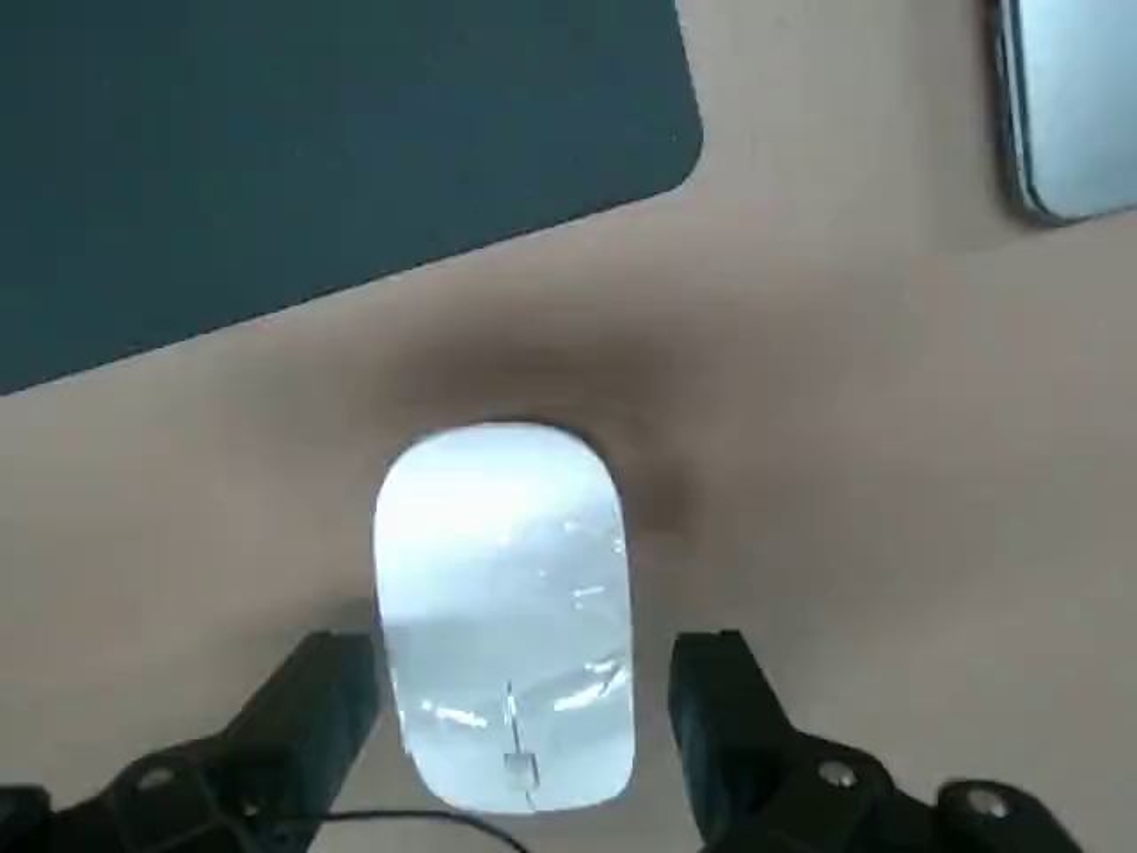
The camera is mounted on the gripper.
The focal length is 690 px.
Say someone nudges the phone straight away from the middle of the picture. Would it slide right or left?
=> right
Going by the picture, should the phone be shifted right or left to make it more off-centre?
=> right
